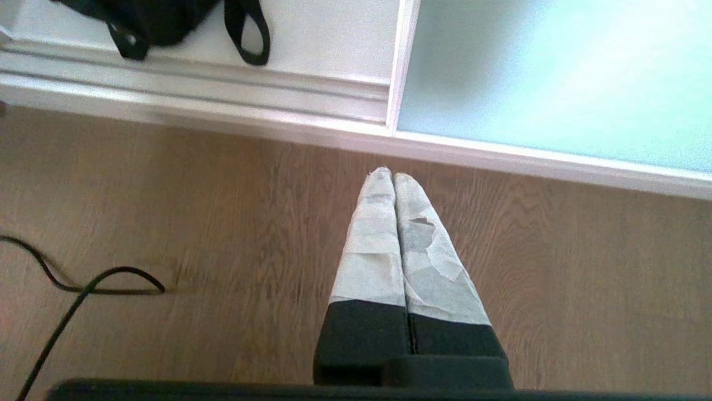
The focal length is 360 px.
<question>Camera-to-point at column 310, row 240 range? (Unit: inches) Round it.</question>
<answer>Its depth is about 26 in.</answer>
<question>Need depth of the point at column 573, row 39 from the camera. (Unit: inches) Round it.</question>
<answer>Roughly 13 in.</answer>
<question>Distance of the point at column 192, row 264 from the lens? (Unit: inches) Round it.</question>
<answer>It's 25 in away.</answer>
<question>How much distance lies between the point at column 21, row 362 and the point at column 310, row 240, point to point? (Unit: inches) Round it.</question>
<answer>~21 in</answer>
